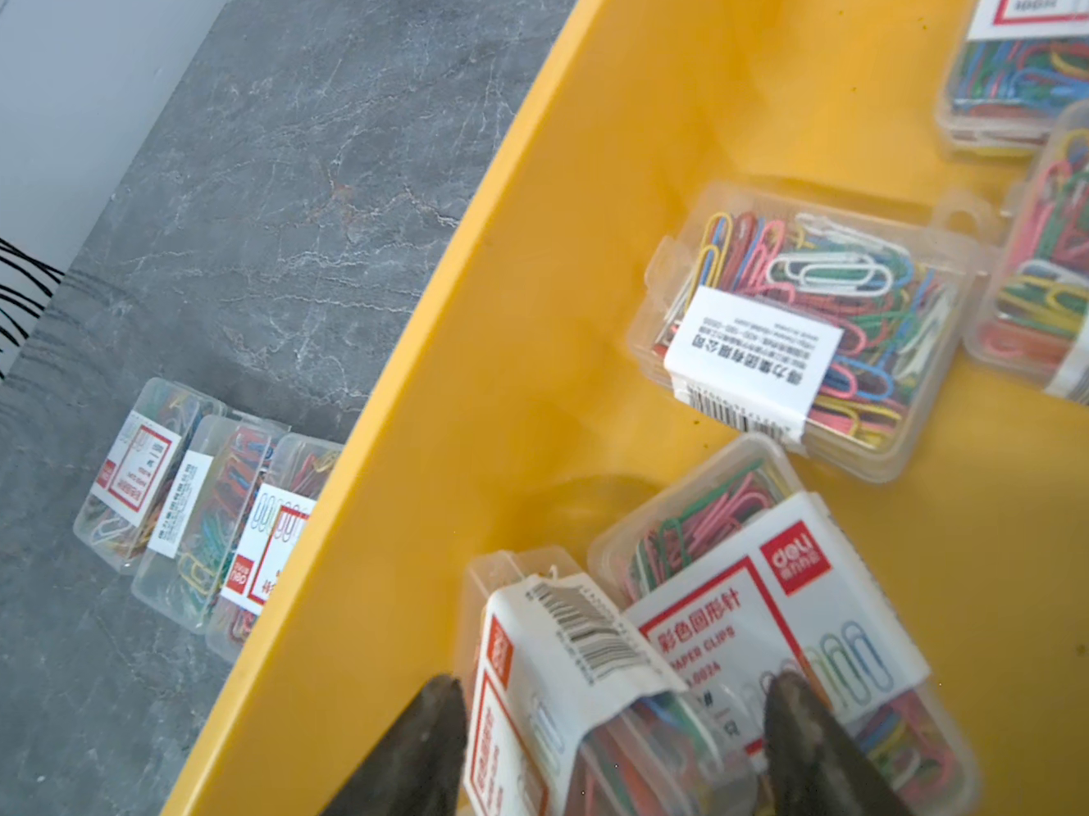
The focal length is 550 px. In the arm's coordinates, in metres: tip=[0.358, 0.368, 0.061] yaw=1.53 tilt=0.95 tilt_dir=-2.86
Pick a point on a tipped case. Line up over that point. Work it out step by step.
Tipped case: pixel (576, 714)
Going straight down, the gripper lands at: (617, 701)
Error right in the image ≈ -0.005 m
Error up in the image ≈ -0.001 m
Image right, in the arm's axes = (cos(yaw), sin(yaw)) = (cos(1.53), sin(1.53)) = (0.041, 0.999)
Image up, in the arm's axes = (-sin(yaw), cos(yaw)) = (-0.999, 0.041)
Move = error right × image right + error up × image up = -0.005 × (0.041, 0.999) + (-0.001) × (-0.999, 0.041) = (0.001, -0.005) m
New position = tip + move = (0.358, 0.368) + (0.001, -0.005) = (0.359, 0.363) m
Distance to move = √(0.001² + (-0.005)²) = 0.005 m
Lined up before the move (within 0.02 m)? 0.005 < 0.02, so yes
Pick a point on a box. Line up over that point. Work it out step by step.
Box: pixel (808, 331)
Going straight down, the gripper lands at: (617, 701)
Error right in the image ≈ 0.038 m
Error up in the image ≈ 0.068 m
Image right, in the arm's axes = (cos(yaw), sin(yaw)) = (cos(1.53), sin(1.53)) = (0.041, 0.999)
Image up, in the arm's axes = (-sin(yaw), cos(yaw)) = (-0.999, 0.041)
Move = error right × image right + error up × image up = 0.038 × (0.041, 0.999) + 0.068 × (-0.999, 0.041) = (-0.066, 0.041) m
New position = tip + move = (0.358, 0.368) + (-0.066, 0.041) = (0.292, 0.409) m
Distance to move = √((-0.066)² + 0.041²) = 0.078 m
Lined up before the move (within 0.02 m)? 0.078 ≥ 0.02, so no
